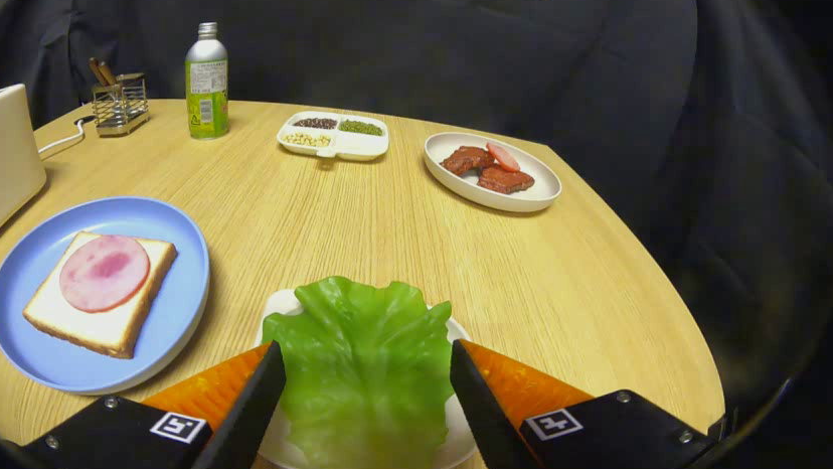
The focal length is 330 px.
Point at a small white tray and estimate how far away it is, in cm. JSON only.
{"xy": [353, 145], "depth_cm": 44.2}
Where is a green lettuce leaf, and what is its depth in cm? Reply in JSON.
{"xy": [362, 344], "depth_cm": 15.8}
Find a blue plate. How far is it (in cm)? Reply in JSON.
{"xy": [156, 225], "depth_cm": 24.3}
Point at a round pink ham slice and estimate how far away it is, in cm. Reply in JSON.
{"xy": [107, 266], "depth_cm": 18.0}
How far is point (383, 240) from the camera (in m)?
0.300
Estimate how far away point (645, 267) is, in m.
0.315
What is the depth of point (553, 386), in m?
0.089
